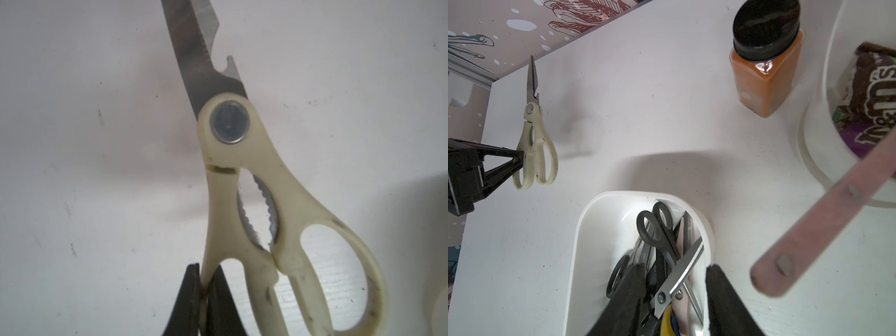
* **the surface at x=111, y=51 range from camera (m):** 0.155
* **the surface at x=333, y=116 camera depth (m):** 0.155
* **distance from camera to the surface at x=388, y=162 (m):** 0.156
